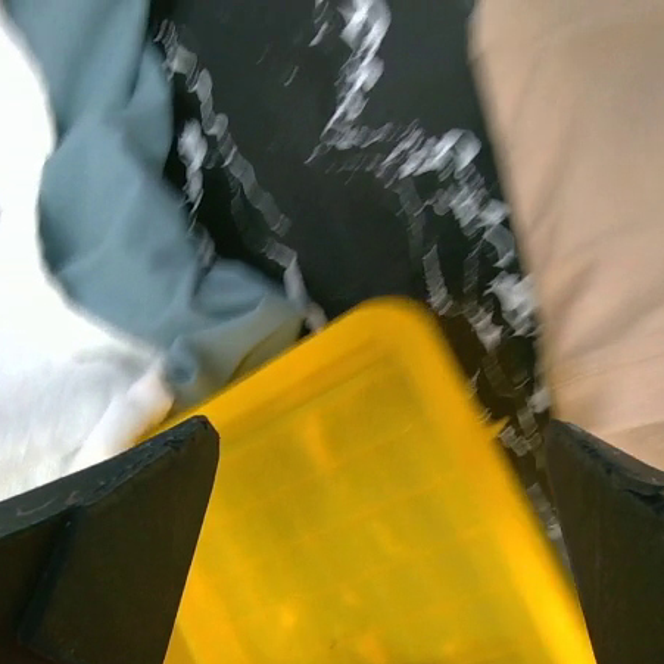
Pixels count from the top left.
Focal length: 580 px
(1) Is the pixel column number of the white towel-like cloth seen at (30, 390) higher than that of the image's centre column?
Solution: no
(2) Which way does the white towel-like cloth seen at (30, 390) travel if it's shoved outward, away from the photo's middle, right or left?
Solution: left
